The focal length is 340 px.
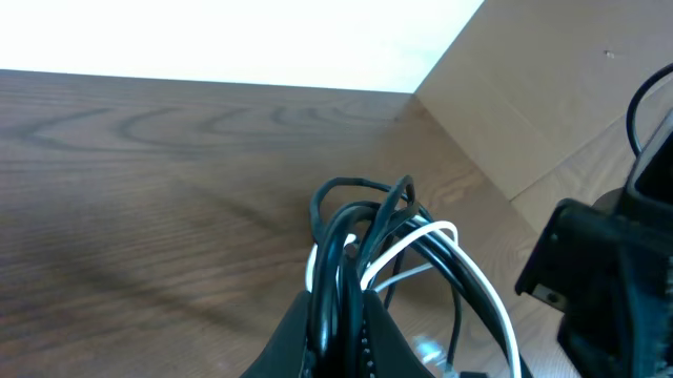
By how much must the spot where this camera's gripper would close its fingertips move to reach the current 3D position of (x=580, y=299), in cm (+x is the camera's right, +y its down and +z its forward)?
(12.2, 2.2, 7.4)

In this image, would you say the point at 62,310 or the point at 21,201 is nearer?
the point at 62,310

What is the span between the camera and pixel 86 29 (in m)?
0.402

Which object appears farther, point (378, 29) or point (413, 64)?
point (413, 64)

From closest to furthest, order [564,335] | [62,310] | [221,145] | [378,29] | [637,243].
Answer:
[637,243]
[564,335]
[62,310]
[221,145]
[378,29]

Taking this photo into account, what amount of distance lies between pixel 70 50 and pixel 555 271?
54.1 centimetres

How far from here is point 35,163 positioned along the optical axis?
339mm

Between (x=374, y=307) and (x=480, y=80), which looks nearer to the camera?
(x=374, y=307)

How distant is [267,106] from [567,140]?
667 mm

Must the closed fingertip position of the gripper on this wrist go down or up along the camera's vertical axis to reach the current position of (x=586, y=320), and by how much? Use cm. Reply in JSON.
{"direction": "down", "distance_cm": 3.0}

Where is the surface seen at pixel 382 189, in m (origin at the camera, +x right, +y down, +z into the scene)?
(0.078, 0.000, 0.618)

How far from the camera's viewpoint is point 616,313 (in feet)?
0.454

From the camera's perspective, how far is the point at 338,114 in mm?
714

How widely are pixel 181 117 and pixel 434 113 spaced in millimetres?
712

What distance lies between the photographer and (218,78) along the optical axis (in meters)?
0.570

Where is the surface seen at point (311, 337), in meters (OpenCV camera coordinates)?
(-0.006, 0.031, 0.072)

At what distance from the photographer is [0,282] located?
26.9 cm

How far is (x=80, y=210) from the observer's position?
1.093 ft

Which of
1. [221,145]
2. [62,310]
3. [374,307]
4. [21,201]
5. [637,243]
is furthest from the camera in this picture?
[221,145]

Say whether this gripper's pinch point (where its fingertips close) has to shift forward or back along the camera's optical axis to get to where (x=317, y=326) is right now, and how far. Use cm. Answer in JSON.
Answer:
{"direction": "back", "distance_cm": 2.2}

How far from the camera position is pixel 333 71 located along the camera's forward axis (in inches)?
28.75

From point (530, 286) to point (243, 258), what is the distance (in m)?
0.296

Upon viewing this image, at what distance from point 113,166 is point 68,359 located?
8.02 inches

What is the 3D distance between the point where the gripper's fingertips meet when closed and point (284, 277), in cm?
32.4

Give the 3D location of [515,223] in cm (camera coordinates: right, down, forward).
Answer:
(43.1, 8.2, 82.9)

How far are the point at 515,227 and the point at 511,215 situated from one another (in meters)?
0.041

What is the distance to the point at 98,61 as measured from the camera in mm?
438
